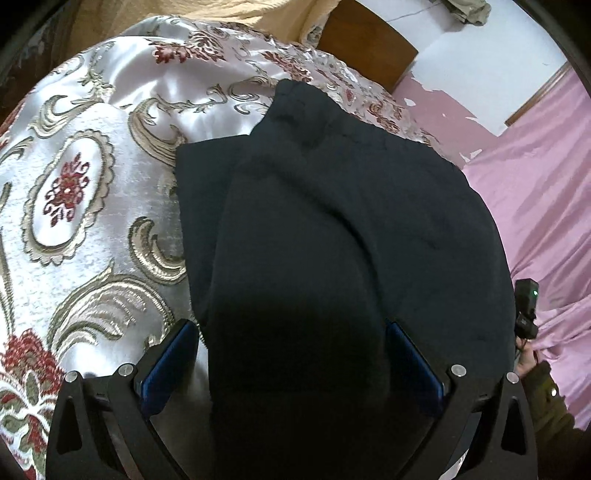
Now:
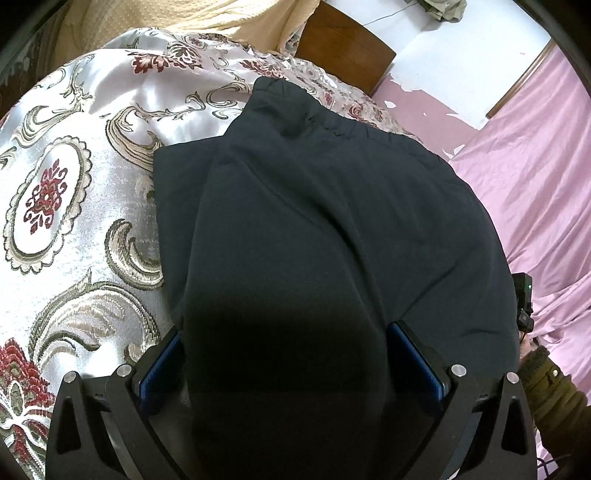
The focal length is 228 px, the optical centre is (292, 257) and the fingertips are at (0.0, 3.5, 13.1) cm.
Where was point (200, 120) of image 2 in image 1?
[222, 115]
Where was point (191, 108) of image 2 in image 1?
[213, 100]
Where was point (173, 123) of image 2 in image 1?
[195, 116]
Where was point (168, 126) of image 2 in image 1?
[190, 119]
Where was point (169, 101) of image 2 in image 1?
[191, 93]
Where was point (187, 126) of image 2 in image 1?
[209, 120]
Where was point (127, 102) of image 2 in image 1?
[148, 93]
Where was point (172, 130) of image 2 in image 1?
[194, 123]
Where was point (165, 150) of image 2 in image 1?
[188, 148]
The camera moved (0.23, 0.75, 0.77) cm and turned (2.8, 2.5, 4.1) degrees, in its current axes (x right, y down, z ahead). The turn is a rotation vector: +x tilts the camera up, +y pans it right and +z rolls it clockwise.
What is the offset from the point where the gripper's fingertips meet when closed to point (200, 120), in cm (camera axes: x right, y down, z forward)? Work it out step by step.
In image 1: (222, 115)
Lens distortion: too large to triangulate
Estimated depth ≈ 18.7 cm
Right of the camera ≈ -9.2 cm
Down from the camera ≈ -13.8 cm
Offset = (right, down, depth) - fingertips = (-9.2, -13.8, 18.7) - (0.0, 3.5, 13.1) = (-9.2, -17.3, 5.6) cm
Is that point where the fingertips would close? no
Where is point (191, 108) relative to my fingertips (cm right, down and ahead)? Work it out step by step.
In image 1: (213, 100)
Lens distortion: too large to triangulate
Estimated depth ≈ 19.2 cm
Right of the camera ≈ -11.0 cm
Down from the camera ≈ -16.4 cm
Offset = (right, down, depth) - fingertips = (-11.0, -16.4, 19.2) - (0.0, 3.5, 13.1) = (-11.0, -19.9, 6.1) cm
Is that point where the fingertips would close? no
